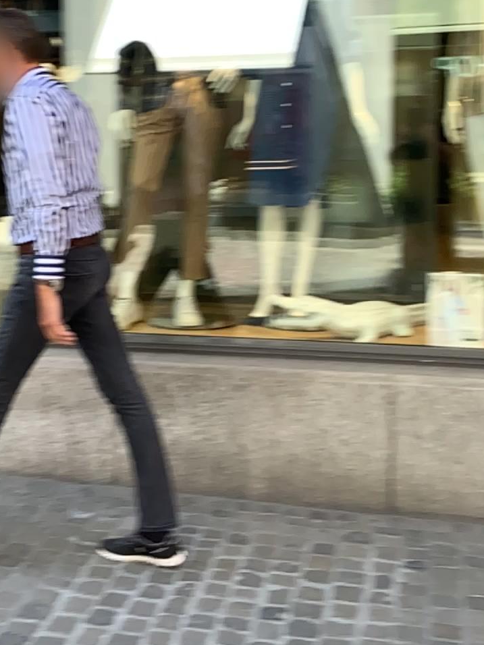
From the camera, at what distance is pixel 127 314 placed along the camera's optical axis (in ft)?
15.7

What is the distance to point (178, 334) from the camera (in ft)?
14.6

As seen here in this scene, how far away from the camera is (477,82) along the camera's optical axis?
4.44 metres

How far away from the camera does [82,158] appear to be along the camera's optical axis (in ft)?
11.0

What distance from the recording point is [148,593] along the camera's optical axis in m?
3.47

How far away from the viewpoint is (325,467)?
423 cm

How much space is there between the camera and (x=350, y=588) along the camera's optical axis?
3.56 meters

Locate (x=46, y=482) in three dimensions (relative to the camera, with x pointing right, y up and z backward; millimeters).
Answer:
(-761, -617, -4276)

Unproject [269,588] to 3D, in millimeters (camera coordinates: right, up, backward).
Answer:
(82, -826, -3532)

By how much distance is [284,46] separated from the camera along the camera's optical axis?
4.60 metres

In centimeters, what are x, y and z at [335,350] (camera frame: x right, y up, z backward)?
(36, -10, -426)

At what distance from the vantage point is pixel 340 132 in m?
4.70

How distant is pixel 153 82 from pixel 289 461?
1.74m
